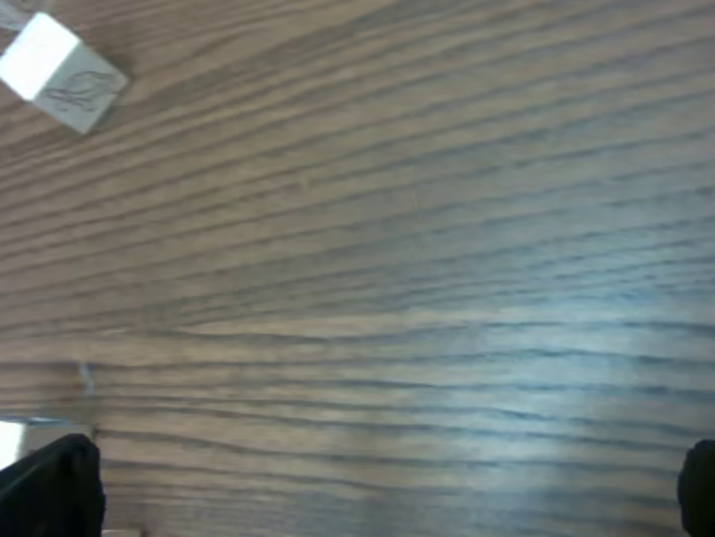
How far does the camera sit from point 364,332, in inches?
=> Somewhere near 7.3 inches.
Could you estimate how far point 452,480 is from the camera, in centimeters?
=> The depth is 16.4 centimeters.
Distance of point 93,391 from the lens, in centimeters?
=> Estimated at 21.8 centimeters.
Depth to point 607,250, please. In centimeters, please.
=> Roughly 16.3 centimeters from the viewpoint.
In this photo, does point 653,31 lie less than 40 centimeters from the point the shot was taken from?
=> Yes.
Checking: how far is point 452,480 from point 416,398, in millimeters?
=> Roughly 25 millimeters.
